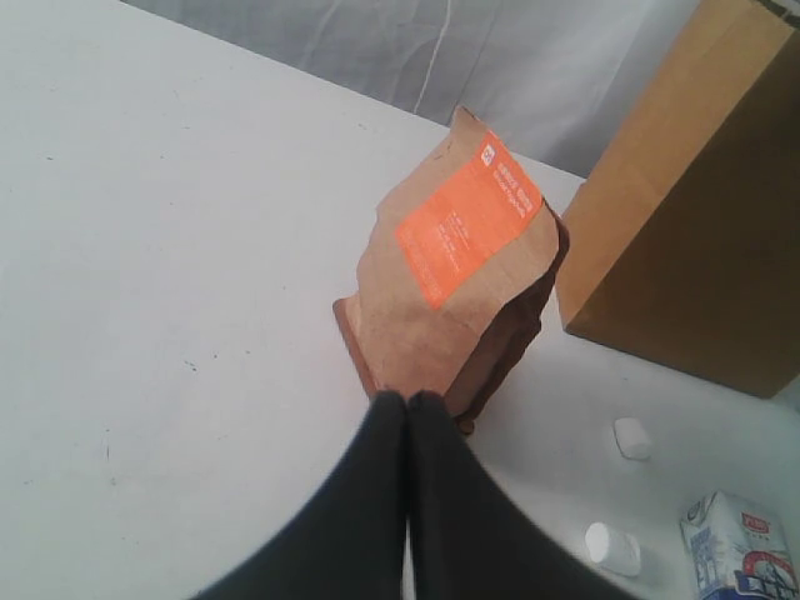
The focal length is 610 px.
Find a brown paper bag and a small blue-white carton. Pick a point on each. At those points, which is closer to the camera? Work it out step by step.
Brown paper bag: pixel (699, 211), depth ≈ 42.1 cm
Small blue-white carton: pixel (736, 550), depth ≈ 37.1 cm
Comparison: 37.1 < 42.1
Closer to the camera: small blue-white carton
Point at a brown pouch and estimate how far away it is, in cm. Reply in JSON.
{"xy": [456, 289], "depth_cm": 33.1}
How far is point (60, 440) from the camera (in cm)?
30.8
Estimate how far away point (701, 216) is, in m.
0.423
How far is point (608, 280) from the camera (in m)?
0.478
